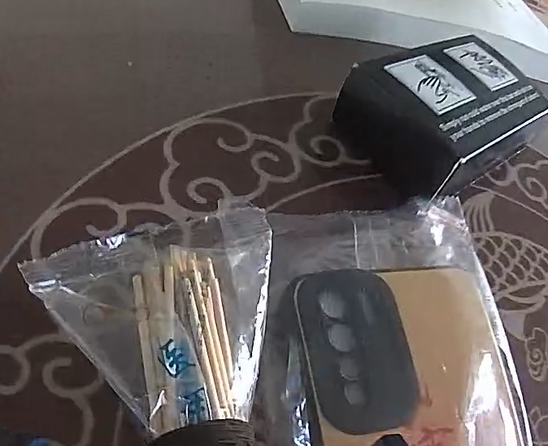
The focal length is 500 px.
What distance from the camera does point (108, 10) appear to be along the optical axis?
24.2 centimetres

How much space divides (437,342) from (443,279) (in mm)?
24

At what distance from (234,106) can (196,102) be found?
16mm

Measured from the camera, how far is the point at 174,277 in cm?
12.9

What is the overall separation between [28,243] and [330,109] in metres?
0.14

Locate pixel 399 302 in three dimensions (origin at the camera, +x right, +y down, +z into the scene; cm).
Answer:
(4.1, 2.4, 15.7)

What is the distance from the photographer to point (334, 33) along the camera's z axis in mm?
264

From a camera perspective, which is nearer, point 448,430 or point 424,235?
point 448,430

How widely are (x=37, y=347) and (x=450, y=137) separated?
0.16 m

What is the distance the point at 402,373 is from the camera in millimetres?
143

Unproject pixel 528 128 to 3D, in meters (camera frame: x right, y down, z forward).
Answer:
(0.123, -0.049, 0.219)

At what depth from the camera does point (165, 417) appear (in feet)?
0.35

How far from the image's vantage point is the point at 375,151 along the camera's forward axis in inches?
8.04

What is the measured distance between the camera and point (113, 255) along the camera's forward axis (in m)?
0.15

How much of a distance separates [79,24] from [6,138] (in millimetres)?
87

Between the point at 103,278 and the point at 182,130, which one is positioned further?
the point at 182,130

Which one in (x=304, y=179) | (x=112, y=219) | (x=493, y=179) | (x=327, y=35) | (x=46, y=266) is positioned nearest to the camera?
(x=46, y=266)

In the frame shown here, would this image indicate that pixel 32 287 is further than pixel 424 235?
No

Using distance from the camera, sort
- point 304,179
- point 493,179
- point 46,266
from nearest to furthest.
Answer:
1. point 46,266
2. point 304,179
3. point 493,179

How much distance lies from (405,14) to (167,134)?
15.7cm

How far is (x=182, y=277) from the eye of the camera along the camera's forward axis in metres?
0.13

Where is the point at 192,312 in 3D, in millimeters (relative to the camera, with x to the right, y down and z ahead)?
(-20, 22, 123)

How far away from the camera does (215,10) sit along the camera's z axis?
259mm
